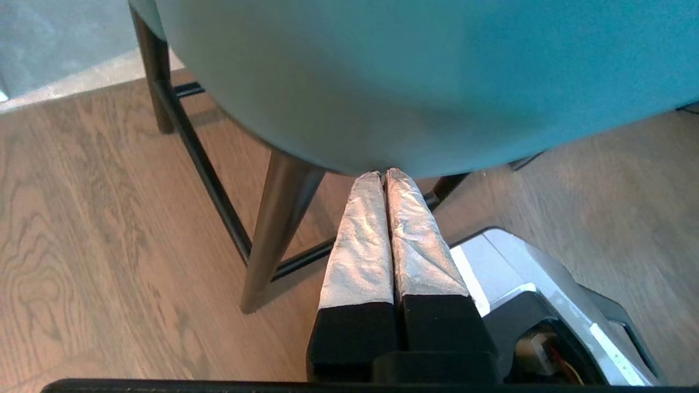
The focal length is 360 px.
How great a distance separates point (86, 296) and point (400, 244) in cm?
66.7

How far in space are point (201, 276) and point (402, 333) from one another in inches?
24.68

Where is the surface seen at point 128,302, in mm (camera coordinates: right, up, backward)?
(-370, -171, -585)

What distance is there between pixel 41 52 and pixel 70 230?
1.230 feet

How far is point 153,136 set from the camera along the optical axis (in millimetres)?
685

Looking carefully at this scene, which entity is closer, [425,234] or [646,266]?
[425,234]

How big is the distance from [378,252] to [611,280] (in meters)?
1.077

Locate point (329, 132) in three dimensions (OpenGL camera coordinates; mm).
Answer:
(-8, 25, -131)

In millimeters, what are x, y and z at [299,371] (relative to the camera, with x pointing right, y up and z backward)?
(-90, -305, -627)

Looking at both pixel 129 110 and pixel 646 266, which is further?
pixel 646 266

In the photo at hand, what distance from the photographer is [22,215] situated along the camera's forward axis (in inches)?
22.90

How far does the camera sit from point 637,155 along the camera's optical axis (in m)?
1.084

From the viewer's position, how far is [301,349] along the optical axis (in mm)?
637

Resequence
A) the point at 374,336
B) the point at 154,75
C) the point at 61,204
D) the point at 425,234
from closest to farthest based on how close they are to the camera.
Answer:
the point at 374,336, the point at 425,234, the point at 154,75, the point at 61,204

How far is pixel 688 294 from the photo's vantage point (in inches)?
37.77

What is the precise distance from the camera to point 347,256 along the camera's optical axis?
92 millimetres

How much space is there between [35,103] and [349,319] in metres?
0.841

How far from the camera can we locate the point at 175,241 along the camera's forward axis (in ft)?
2.087

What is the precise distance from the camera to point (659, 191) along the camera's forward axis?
41.69 inches

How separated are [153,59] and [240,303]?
15.77 inches

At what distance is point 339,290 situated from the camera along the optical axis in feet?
0.270

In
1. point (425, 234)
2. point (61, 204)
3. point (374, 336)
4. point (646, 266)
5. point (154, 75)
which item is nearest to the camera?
point (374, 336)
